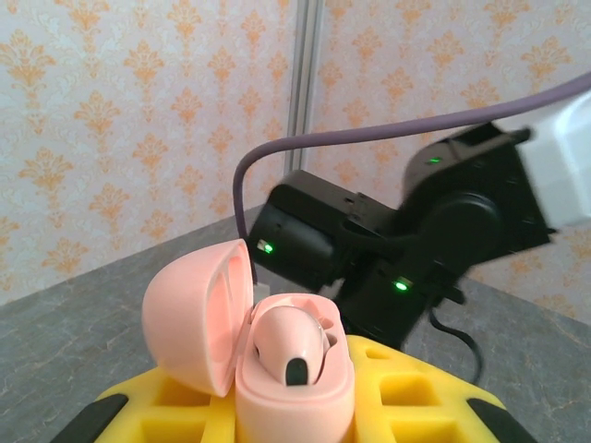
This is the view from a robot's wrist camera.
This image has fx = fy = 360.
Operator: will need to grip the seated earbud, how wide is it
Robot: Something like 0.013 m.
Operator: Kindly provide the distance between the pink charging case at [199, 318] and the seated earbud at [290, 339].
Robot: About 0.015 m, straight-line.
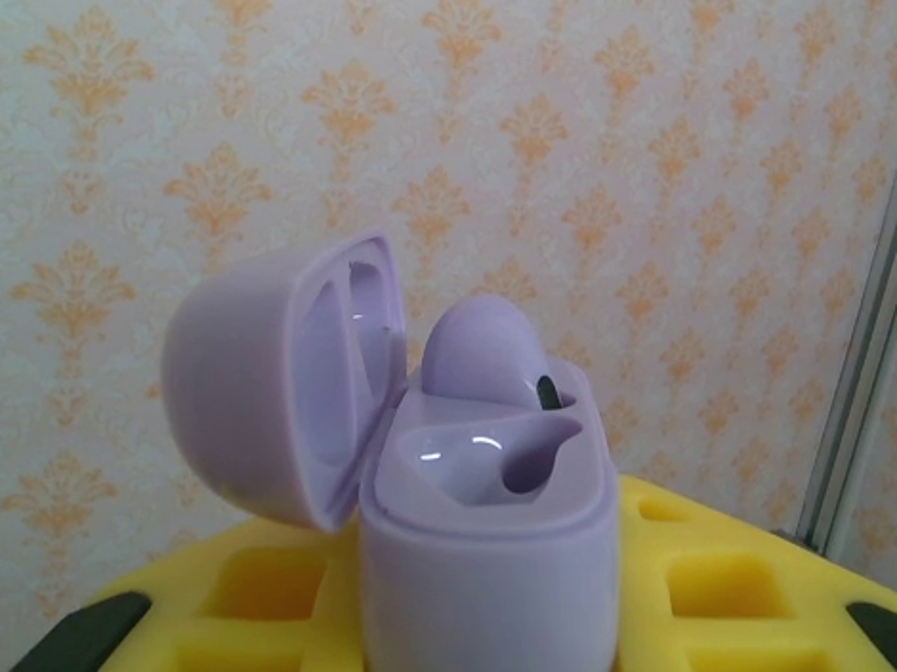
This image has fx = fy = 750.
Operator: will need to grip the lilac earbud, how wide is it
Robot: Something like 0.012 m.
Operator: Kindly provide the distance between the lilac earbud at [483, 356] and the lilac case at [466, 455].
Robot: About 0.012 m, straight-line.
